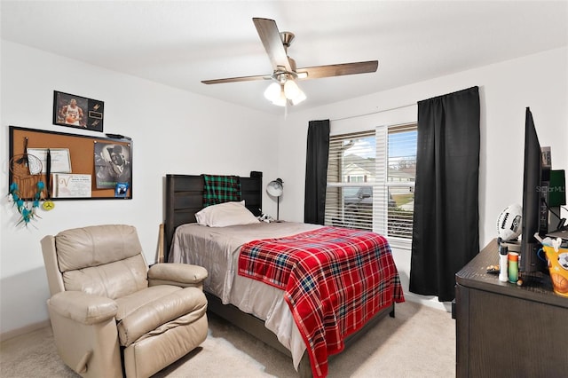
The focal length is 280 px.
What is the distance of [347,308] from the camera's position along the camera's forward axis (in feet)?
6.99

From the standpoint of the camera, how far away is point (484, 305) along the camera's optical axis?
103cm

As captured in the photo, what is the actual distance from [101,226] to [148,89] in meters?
1.72

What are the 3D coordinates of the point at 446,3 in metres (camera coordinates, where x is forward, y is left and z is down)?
(1.88, -1.09, -1.24)

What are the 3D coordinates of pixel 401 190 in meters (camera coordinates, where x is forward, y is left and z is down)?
(3.47, -1.45, 0.02)

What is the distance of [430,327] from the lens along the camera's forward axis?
8.80 feet

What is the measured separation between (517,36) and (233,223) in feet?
10.6

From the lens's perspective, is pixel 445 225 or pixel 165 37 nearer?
pixel 165 37

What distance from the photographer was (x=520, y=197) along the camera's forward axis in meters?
2.64

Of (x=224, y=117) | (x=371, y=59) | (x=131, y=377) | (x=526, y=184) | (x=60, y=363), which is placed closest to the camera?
(x=526, y=184)

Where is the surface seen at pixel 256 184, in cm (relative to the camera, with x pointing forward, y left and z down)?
(439, 42, -8)

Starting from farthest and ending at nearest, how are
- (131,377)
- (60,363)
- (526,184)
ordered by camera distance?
(60,363) → (131,377) → (526,184)

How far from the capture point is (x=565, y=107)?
242 centimetres

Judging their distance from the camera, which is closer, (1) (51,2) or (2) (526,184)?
(2) (526,184)

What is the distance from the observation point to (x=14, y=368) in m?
2.02

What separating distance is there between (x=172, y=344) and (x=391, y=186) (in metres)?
2.89

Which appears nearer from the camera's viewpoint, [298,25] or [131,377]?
[131,377]

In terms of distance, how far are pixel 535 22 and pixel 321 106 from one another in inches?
97.5

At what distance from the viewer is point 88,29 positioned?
2.21m

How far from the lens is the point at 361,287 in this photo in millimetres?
2293

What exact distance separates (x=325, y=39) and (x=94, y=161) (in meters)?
2.52

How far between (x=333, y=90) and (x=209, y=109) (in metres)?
1.69

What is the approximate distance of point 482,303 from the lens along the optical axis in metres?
1.04
